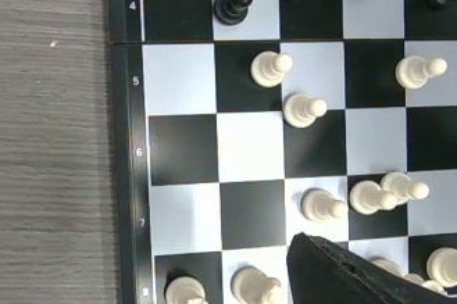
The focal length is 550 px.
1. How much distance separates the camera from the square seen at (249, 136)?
0.25 m
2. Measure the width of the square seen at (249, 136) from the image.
0.03 m
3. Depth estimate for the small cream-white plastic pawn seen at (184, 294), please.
0.24 m
